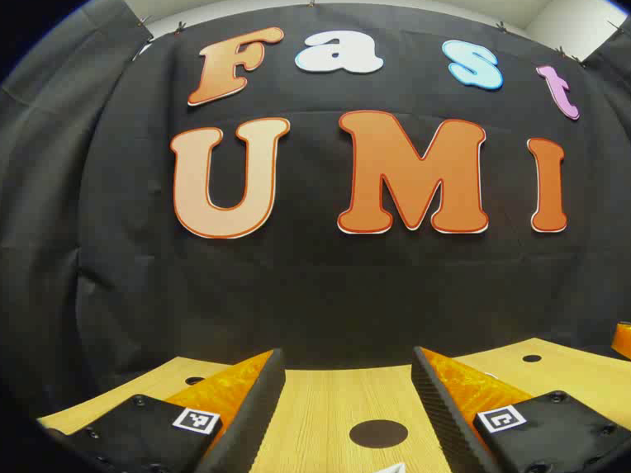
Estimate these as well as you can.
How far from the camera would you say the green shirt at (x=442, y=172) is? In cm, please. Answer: Green shirt not found.
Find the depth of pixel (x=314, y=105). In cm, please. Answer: 57.4 centimetres.
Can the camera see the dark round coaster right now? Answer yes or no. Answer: Yes.
